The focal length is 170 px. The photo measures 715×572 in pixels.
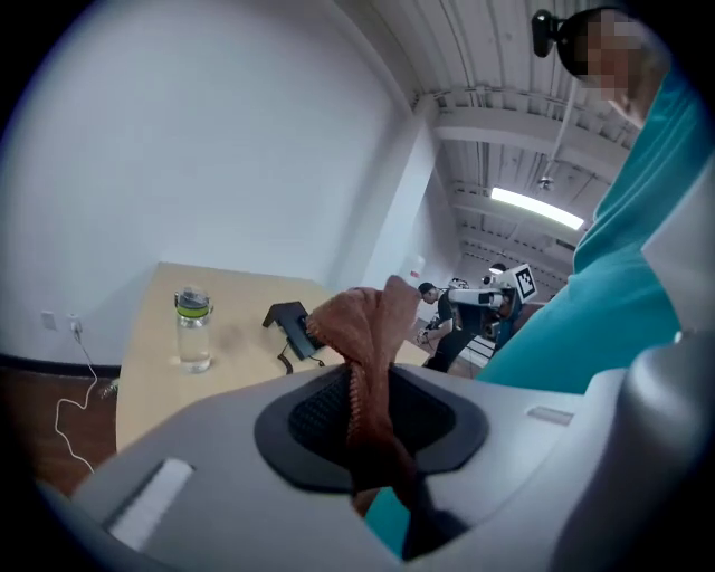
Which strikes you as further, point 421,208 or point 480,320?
point 421,208

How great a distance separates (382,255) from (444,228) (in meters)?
2.522

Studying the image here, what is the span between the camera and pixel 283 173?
2.678 ft

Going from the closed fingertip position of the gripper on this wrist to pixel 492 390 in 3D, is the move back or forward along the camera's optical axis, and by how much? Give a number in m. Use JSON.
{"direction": "back", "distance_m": 0.051}

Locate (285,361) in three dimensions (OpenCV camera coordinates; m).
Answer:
(-0.192, 0.200, 0.401)

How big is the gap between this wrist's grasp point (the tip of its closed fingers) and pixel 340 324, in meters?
0.034

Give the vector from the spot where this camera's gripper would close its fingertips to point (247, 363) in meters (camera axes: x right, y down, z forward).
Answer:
(-0.278, 0.138, 0.236)

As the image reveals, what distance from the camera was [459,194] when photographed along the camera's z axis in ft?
9.292

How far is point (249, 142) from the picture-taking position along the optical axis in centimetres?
60.5

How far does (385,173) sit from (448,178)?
6.111 feet

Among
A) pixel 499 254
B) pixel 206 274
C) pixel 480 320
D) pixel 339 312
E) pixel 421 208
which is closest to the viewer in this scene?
pixel 339 312

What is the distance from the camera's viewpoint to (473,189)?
2.508m

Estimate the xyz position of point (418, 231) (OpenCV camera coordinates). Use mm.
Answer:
(906, -816, 2422)

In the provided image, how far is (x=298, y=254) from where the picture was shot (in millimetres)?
1142

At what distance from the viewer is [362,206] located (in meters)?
1.398

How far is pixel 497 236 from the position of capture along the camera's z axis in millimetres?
3736

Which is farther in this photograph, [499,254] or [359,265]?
[499,254]

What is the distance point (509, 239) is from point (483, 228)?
2.572 ft

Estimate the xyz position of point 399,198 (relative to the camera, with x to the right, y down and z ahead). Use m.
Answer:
(0.356, -0.765, 1.363)

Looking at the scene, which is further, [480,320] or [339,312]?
[480,320]

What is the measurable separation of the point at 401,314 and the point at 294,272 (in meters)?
1.176

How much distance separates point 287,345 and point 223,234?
0.717m

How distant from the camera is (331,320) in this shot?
0.352 feet

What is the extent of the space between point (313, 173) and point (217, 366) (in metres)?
1.117

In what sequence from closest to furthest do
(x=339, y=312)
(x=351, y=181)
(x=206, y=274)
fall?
1. (x=339, y=312)
2. (x=206, y=274)
3. (x=351, y=181)

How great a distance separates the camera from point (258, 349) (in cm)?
40.7

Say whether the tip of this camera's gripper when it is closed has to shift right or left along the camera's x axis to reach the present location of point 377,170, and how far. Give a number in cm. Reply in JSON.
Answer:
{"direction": "right", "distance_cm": 15.5}
